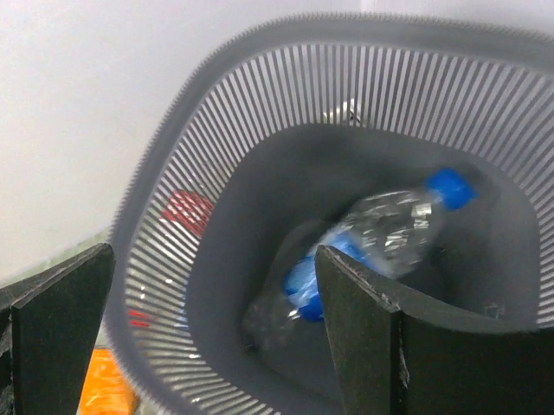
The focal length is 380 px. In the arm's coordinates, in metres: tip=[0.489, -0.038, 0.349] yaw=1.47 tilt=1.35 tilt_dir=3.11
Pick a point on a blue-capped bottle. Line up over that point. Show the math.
Blue-capped bottle: at (386, 231)
Where the gripper would land: (304, 343)
Offset right in the image ≈ 0.092 m
Offset up in the image ≈ 0.084 m
Image right, in the arm's axes = (cos(yaw), sin(yaw)) = (cos(1.47), sin(1.47)) = (0.101, 0.995)
Image up, in the arm's axes = (-sin(yaw), cos(yaw)) = (-0.995, 0.101)
Move = offset right × image right + offset up × image up = 0.092 × (0.101, 0.995) + 0.084 × (-0.995, 0.101) = (-0.074, 0.100) m
Goal = tip + move = (0.489, -0.038) + (-0.074, 0.100) = (0.415, 0.062) m
Length of the move = √((-0.074)² + 0.100²) = 0.124 m
Already lined up (within 0.02 m)? 0.124 ≥ 0.02, so no
